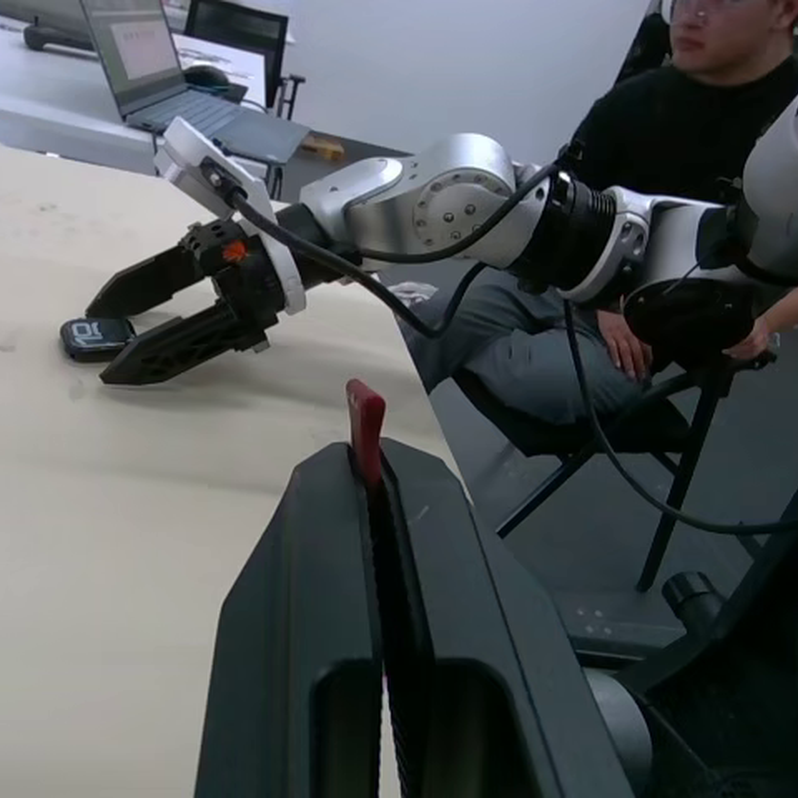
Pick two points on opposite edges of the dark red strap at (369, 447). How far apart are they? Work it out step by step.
Physical span ≈ 1.3 cm
Edge pixels: (364, 385), (373, 486)
Apparent span = √((373 − 364)² + (486 − 385)²) = 101 px
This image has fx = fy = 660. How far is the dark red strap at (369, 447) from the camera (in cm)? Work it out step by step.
Depth = focal length × physical span / apparent span = 660 × 1.3 / 101 = 8.5 cm
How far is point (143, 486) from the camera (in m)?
0.286
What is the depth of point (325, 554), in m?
0.068
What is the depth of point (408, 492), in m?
0.077
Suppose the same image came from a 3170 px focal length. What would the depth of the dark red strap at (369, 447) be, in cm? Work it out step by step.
Depth = focal length × physical span / apparent span = 3170 × 1.3 / 101 = 40.8 cm
